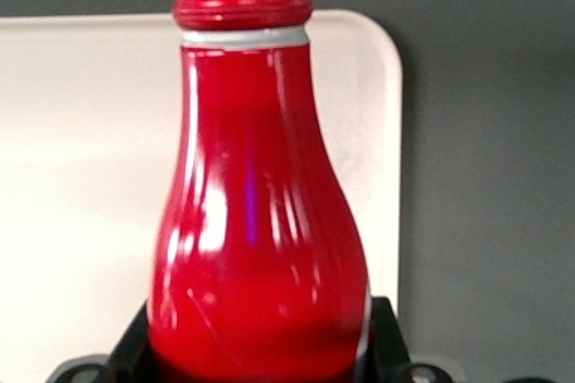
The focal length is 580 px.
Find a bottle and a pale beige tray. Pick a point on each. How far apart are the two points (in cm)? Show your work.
Bottle: at (258, 304), depth ≈ 11.7 cm
Pale beige tray: at (2, 148), depth ≈ 34.8 cm
Difference in the image plane ≈ 17.3 cm
Depth difference = 34.8 - 11.7 = 23.1 cm
Distance = √(difference in the image plane² + depth difference²) = √(17.3² + 23.1²) = 28.9 cm
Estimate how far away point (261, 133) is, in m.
0.117
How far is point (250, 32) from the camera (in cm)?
11.4
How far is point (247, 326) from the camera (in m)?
0.117
